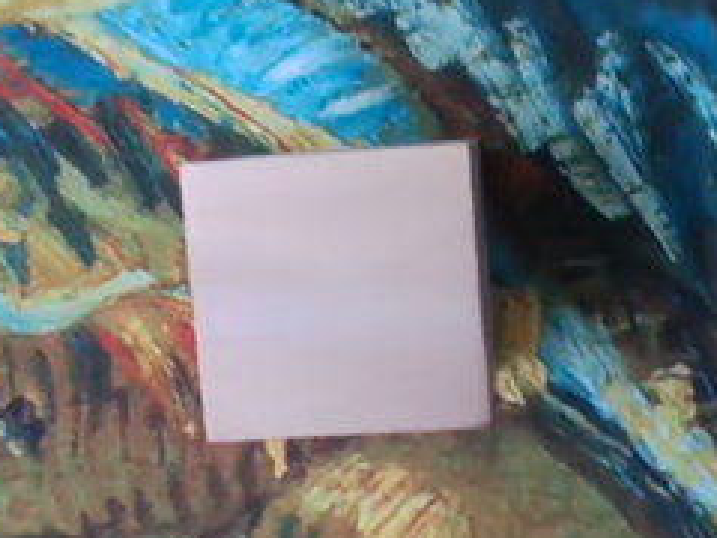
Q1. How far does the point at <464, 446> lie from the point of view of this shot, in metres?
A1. 0.331

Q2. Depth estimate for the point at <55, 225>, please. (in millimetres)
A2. 336

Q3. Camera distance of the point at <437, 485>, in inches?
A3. 13.1

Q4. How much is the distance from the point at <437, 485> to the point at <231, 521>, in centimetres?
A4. 5.3

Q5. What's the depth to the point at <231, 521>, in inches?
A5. 13.4

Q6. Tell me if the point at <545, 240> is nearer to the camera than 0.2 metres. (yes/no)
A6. no

